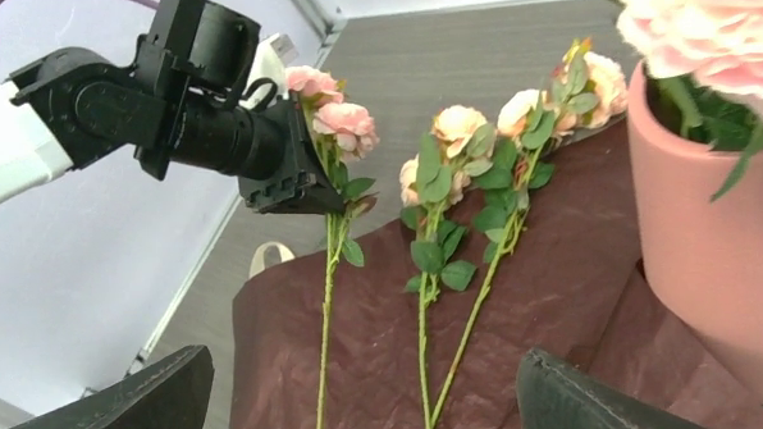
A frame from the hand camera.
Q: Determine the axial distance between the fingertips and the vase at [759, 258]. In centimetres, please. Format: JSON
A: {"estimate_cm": 8.4}
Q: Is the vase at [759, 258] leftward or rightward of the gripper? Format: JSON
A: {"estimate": "right"}
